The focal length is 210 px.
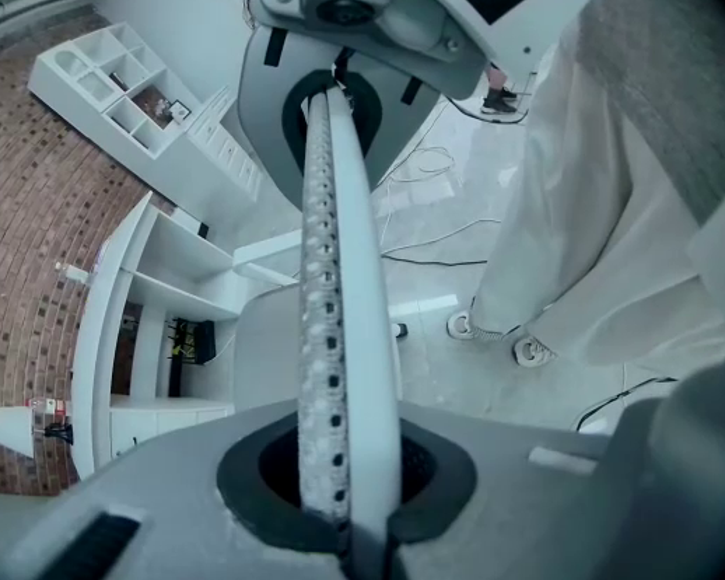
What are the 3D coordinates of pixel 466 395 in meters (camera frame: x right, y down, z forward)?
(0.394, 0.390, 0.710)

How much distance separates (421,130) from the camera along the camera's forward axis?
1268mm

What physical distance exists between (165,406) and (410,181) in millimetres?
1660

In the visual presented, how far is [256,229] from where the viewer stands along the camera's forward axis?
137.5 cm

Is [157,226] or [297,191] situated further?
[157,226]

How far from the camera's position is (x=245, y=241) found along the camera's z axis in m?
1.363

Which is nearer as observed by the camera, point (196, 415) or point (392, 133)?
point (392, 133)

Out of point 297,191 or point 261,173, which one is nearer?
point 297,191

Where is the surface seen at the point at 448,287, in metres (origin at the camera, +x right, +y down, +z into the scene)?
(0.366, -0.009, 0.878)

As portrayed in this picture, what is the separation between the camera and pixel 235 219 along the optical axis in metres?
1.500

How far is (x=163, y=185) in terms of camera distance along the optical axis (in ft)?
3.539

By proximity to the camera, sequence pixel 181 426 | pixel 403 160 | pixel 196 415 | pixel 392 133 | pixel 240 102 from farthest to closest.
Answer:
pixel 403 160
pixel 196 415
pixel 181 426
pixel 392 133
pixel 240 102

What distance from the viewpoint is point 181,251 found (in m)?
0.922

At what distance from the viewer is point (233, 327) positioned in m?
1.129

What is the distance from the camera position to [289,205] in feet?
4.472

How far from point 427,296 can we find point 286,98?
88.2cm

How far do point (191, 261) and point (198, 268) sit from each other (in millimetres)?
85

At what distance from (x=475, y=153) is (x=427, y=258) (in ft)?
2.609

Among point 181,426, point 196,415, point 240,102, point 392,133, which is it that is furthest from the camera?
point 196,415

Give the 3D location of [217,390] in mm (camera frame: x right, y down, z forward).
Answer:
(-848, 604, 1014)

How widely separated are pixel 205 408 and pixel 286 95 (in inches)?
45.49

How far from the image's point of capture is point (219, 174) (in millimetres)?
1173

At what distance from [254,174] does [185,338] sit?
55.73 inches
